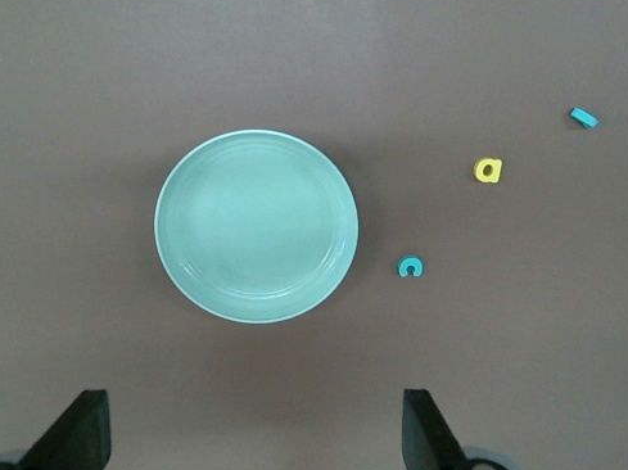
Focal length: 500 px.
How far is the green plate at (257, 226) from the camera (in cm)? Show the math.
True size ≈ 19.6 cm
Edges: (154, 226), (357, 226)
Apparent size = 357 − 154 = 203 px
Depth = focal length × true size / apparent size = 500 × 19.6 / 203 = 48.3 cm
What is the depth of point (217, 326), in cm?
53.6
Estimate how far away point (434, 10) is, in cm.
45.9
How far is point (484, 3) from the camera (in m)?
0.459
